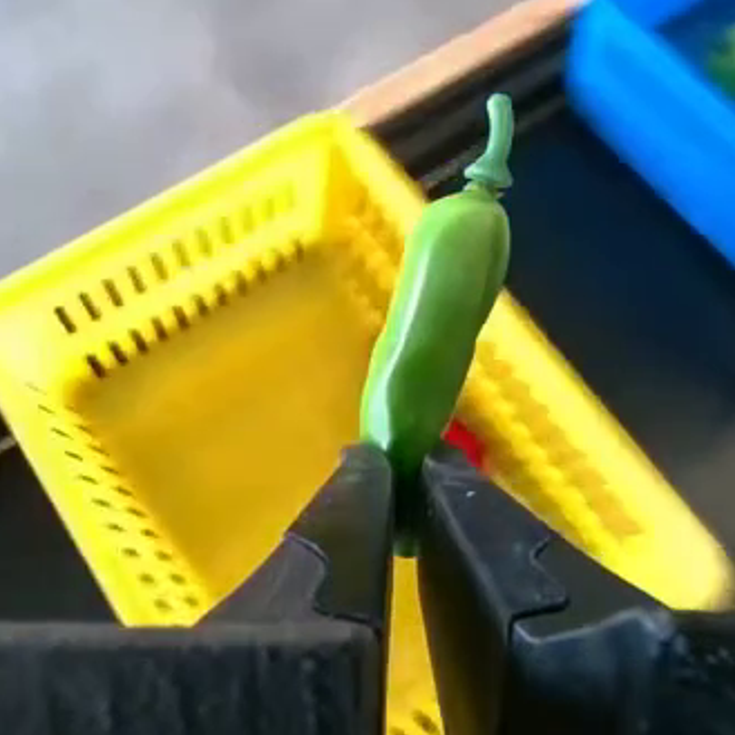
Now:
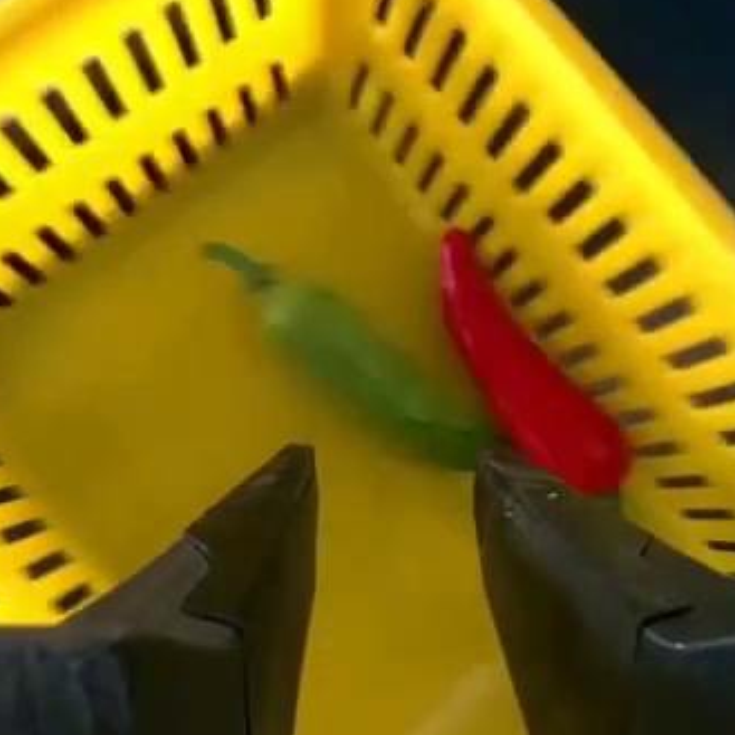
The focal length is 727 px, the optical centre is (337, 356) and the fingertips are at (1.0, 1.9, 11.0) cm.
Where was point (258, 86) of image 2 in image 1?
[285, 248]
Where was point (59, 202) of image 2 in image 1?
[168, 302]
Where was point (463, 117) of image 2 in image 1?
[399, 267]
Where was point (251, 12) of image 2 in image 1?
[285, 206]
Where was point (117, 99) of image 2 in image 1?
[209, 247]
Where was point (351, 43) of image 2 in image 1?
[340, 227]
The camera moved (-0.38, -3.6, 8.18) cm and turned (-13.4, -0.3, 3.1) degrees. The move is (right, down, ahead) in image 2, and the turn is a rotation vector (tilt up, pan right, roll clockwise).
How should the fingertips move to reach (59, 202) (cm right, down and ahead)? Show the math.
In image 1: (168, 302)
Lens distortion: small
Corrected for the turn = (168, 302) rotated by (13.4, 0.3, -3.1) degrees = (157, 135)
Disparity in x = 157 - 59 = 98 px
Pixels from centre = 157 - 337 = -180 px
Depth = (focal length · move right - pixels from centre · move ahead) / disparity = (727 · (-0.38) - (-180) · 8.18) / 98 = (-276.26 - (-1472.4)) / 98 = 1196.14 / 98 = 12.2 cm
Right of the camera = (x - centre x) · depth / focal length = (59 - 337) · 12.2 / 727 = -4.7 cm
Down from the camera = (y - centre y) · depth / focal length = (202 - 356) · 12.2 / 727 = -2.6 cm
From the fingertips = (right, down, depth) - fingertips = (-4.7, -2.6, 12.2) - (1.0, 1.9, 11.0) = (-5.7, -4.5, 1.2) cm
Between the fingers? no
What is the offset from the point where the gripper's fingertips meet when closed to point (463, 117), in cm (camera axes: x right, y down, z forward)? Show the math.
In image 1: (399, 267)
Lens distortion: small
Corrected for the turn = (399, 267) rotated by (13.4, 0.3, -3.1) degrees = (397, 82)
Disparity in x = 397 - 463 = -66 px
Pixels from centre = 397 - 337 = 60 px
Depth = (focal length · move right - pixels from centre · move ahead) / disparity = (727 · (-0.38) - 60 · 8.18) / (-66) = (-276.26 - 490.8) / (-66) = -767.06 / (-66) = 11.6 cm
Right of the camera = (x - centre x) · depth / focal length = (463 - 337) · 11.6 / 727 = 2.0 cm
Down from the camera = (y - centre y) · depth / focal length = (117 - 356) · 11.6 / 727 = -3.8 cm
From the fingertips = (right, down, depth) - fingertips = (2.0, -3.8, 11.6) - (1.0, 1.9, 11.0) = (1.0, -5.7, 0.6) cm
Between the fingers? no
